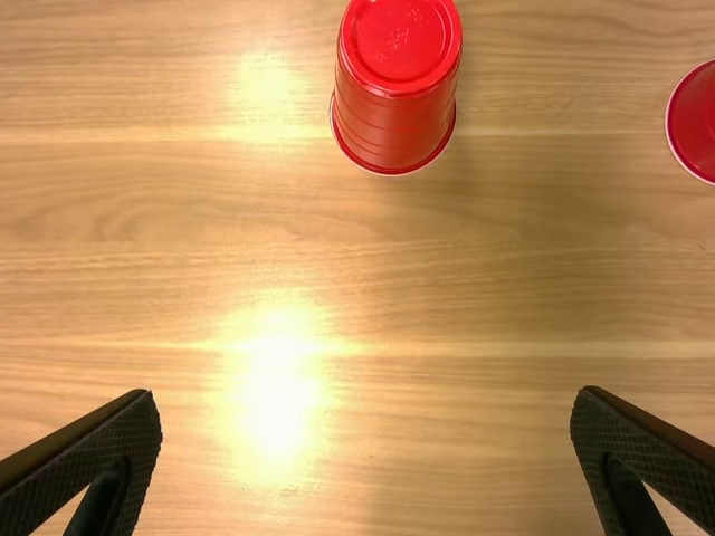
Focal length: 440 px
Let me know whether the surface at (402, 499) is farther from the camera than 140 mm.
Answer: yes
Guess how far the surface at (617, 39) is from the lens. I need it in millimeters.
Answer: 327 mm
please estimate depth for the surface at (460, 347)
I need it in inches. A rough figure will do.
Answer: 13 in
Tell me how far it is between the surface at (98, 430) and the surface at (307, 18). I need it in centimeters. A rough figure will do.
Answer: 34 cm
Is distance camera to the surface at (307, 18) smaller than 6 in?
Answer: no
